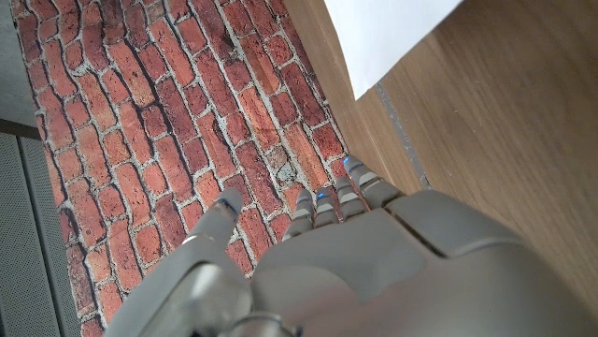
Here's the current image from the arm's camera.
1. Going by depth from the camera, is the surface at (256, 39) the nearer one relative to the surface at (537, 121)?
No.
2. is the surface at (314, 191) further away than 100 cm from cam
No.
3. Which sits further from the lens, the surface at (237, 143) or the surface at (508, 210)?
The surface at (237, 143).
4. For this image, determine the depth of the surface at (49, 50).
65.1 cm.
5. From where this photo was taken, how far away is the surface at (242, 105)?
59.9 cm.
